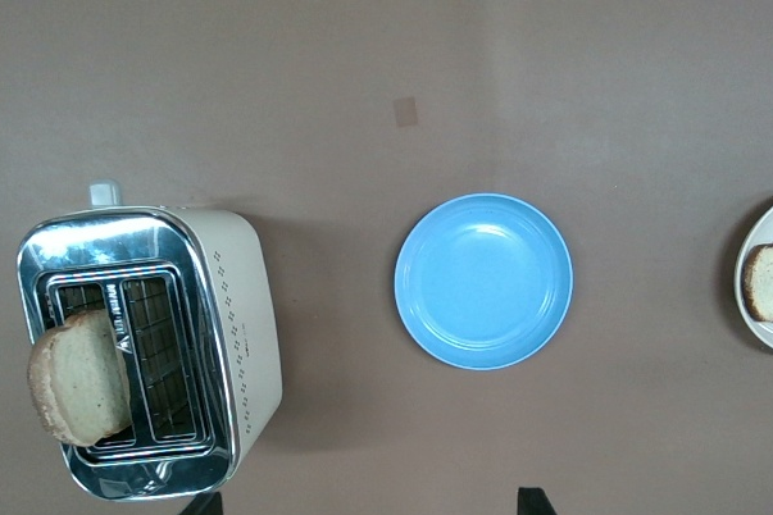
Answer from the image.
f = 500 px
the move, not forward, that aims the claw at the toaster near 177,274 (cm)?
17 centimeters left; 7 centimeters up
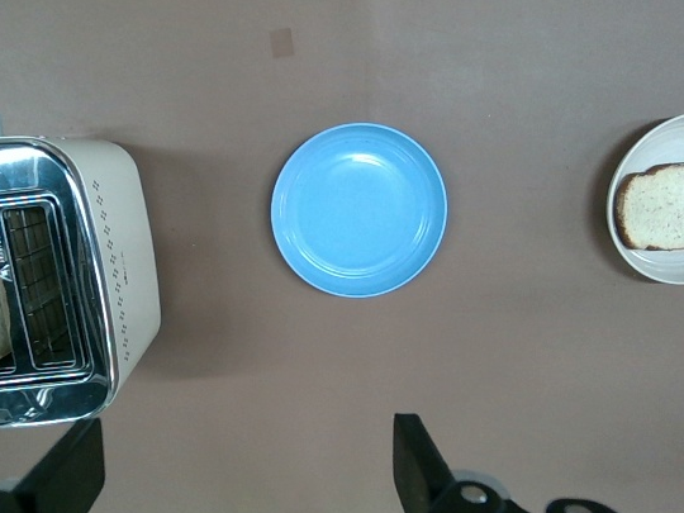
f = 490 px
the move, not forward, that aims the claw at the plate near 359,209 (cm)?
10 centimeters right; 6 centimeters up
